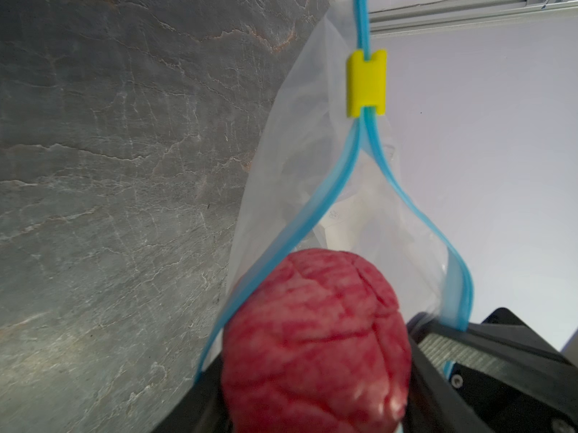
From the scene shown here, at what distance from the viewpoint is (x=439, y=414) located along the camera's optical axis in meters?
0.057

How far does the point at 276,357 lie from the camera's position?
0.210 ft

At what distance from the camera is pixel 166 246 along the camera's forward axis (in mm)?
244

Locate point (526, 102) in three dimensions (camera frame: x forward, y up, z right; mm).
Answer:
(436, 214, 478)

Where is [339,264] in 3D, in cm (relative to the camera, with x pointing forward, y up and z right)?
(7.7, -1.5, 1.7)

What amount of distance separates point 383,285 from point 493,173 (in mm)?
587

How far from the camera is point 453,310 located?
0.344ft

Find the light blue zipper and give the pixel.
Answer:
[333,188]

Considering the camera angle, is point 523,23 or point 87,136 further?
point 523,23

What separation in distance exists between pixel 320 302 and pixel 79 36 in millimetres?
217

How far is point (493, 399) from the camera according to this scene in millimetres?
108

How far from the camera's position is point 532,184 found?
0.450 metres

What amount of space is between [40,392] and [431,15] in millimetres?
749

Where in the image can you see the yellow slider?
(366,82)

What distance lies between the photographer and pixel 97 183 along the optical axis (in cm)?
19.0

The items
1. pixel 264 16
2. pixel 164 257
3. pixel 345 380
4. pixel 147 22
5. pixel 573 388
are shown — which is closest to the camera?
pixel 345 380

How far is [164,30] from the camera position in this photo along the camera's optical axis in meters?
0.212

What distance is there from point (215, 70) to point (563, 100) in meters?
0.623

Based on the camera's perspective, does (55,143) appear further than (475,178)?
No
